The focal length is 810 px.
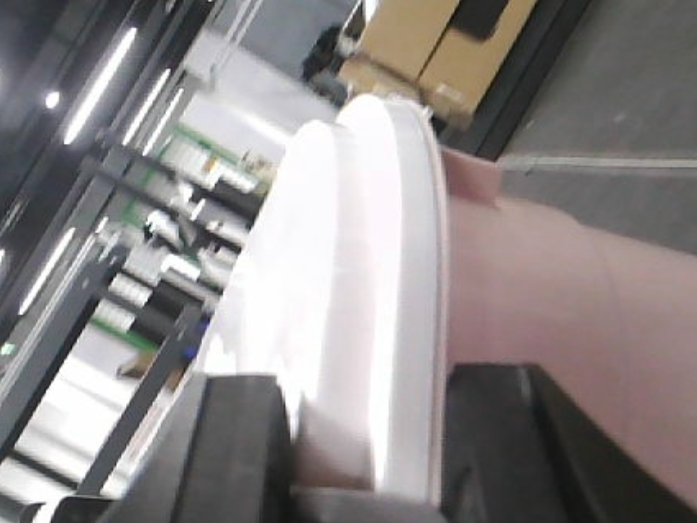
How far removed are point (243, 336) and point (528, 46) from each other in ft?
3.886

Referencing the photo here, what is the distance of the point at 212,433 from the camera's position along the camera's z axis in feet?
0.307

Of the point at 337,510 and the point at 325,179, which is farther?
the point at 325,179

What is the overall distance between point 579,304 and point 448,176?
38mm

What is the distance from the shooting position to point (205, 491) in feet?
0.280

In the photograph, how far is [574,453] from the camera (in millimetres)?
88

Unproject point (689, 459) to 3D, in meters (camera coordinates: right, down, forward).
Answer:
(0.066, 0.038, 0.161)

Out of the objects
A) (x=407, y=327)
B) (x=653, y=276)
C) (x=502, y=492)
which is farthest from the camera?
(x=653, y=276)

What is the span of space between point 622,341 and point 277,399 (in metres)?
0.092

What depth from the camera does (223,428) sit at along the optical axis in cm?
9.4

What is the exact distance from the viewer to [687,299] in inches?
7.16

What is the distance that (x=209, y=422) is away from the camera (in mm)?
96

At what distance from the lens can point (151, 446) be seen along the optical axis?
0.314ft

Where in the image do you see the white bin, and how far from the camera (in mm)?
(374, 254), 129 mm

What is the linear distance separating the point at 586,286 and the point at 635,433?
0.030 metres

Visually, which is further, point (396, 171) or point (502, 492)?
point (396, 171)

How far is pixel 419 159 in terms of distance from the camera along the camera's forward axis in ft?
0.468

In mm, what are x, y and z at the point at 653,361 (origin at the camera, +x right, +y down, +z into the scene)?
(62, 20, 168)
